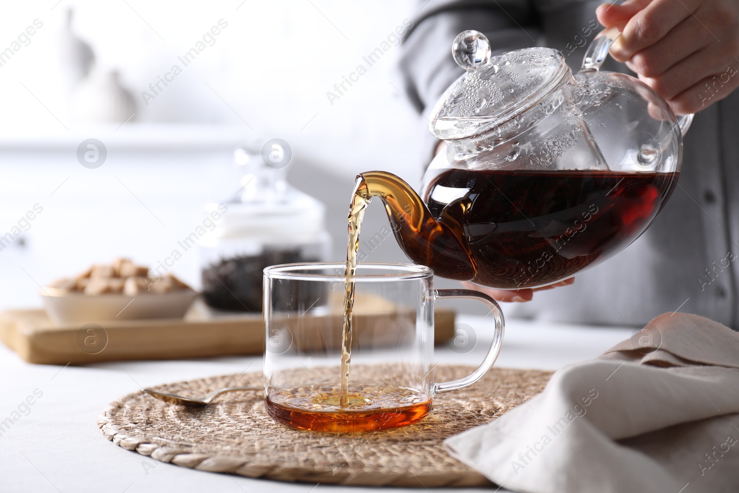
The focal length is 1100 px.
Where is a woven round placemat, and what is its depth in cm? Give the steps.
Position in the image: (305, 450)
Endpoints: (105, 435), (545, 384)
Apparent size = sqrt((545 - 105)^2 + (435 - 384)^2) = 443 px
True size ≈ 22.0 cm
Distance = focal length * true size / apparent size = 1100 * 22.0 / 443 = 54.6 cm
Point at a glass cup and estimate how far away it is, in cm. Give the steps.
Position in the image: (370, 343)
Endpoints: (266, 352), (501, 336)
Apparent size = sqrt((501 - 266)^2 + (352 - 336)^2) = 236 px
True size ≈ 12.3 cm
Distance = focal length * true size / apparent size = 1100 * 12.3 / 236 = 57.3 cm
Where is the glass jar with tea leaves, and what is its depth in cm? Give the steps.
Position in the image: (259, 236)
Endpoints: (216, 308), (284, 167)
Apparent size = sqrt((284 - 216)^2 + (308 - 167)^2) = 157 px
True size ≈ 14.1 cm
Distance = focal length * true size / apparent size = 1100 * 14.1 / 157 = 98.8 cm
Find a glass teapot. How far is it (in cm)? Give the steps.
Position in the image: (535, 168)
Endpoints: (393, 228), (692, 115)
Apparent size = sqrt((692 - 393)^2 + (228 - 115)^2) = 320 px
True size ≈ 16.9 cm
Distance = focal length * true size / apparent size = 1100 * 16.9 / 320 = 58.1 cm
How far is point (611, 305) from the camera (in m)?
1.041
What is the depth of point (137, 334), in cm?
81.3
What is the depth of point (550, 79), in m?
0.561
